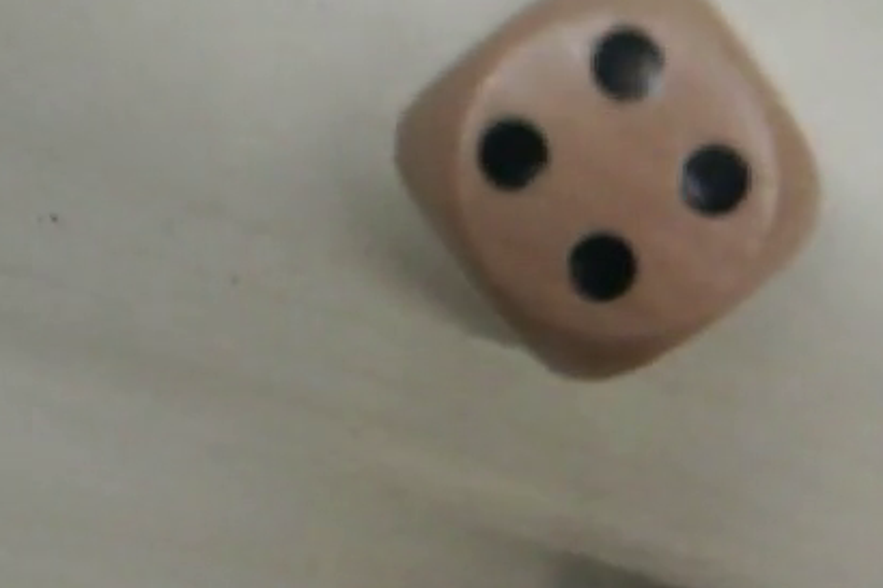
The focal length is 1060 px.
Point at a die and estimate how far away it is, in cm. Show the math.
Pixel: (606, 162)
Edges: (504, 23), (721, 313)
Size in pixels = √((721 − 504)² + (313 − 23)²) = 362 px
Actual size ≈ 2.9 cm
Depth = focal length × actual size / size in pixels = 1060 × 2.9 / 362 = 8.5 cm
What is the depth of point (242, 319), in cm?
11.4
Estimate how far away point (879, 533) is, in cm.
12.3
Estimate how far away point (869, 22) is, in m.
0.109
